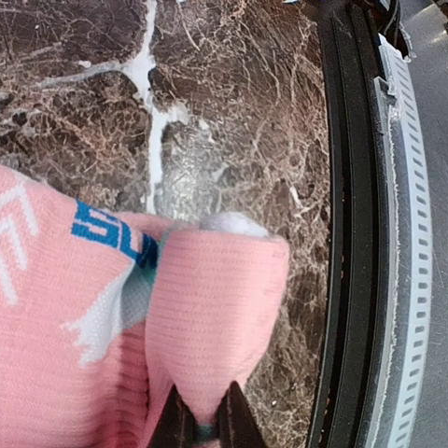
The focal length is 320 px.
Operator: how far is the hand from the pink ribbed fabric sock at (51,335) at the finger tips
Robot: My estimate: 49 millimetres.
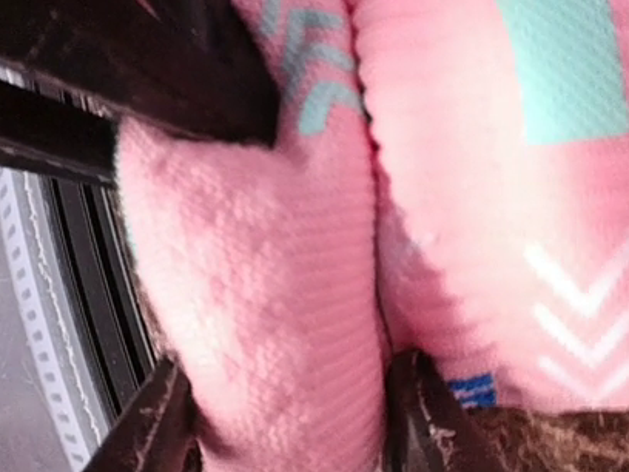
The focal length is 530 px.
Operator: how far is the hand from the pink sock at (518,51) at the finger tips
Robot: My estimate: 59 millimetres.
